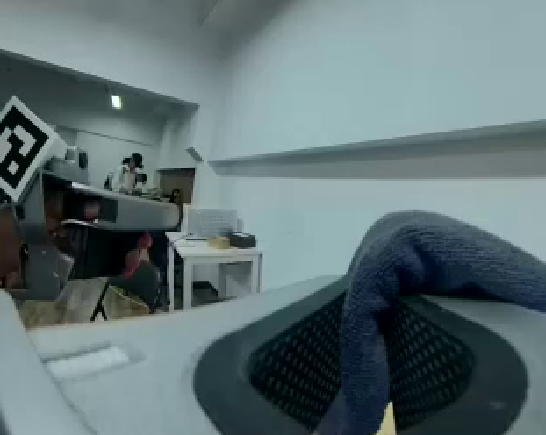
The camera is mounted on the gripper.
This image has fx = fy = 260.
Of pixel x=436, y=202 and pixel x=153, y=211, which one is farther from the camera?
1: pixel x=153, y=211 2: pixel x=436, y=202
Answer:
2: pixel x=436, y=202
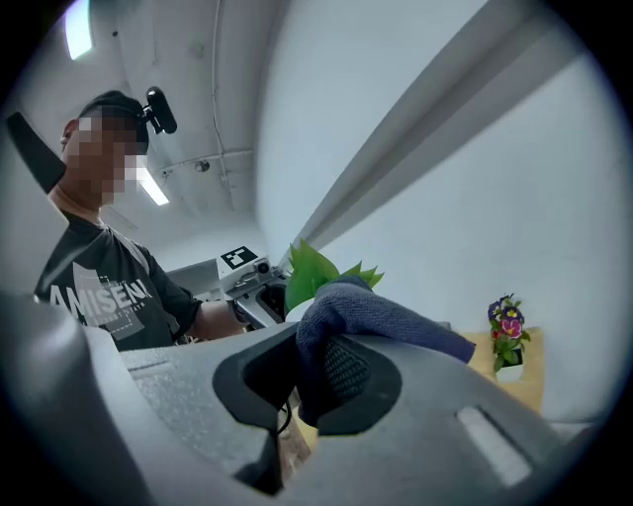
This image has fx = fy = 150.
Of pixel x=208, y=182 and the dark blue cloth at pixel x=381, y=313, which one is farther from the camera?
1: the dark blue cloth at pixel x=381, y=313 2: pixel x=208, y=182
Answer:
2: pixel x=208, y=182
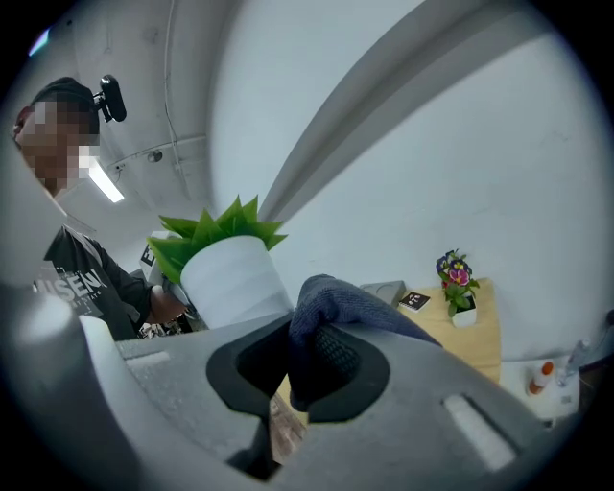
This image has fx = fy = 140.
Of the cloth at pixel x=337, y=301 and pixel x=395, y=205, which one is farther from the camera?
1: the cloth at pixel x=337, y=301 2: pixel x=395, y=205
Answer:
2: pixel x=395, y=205
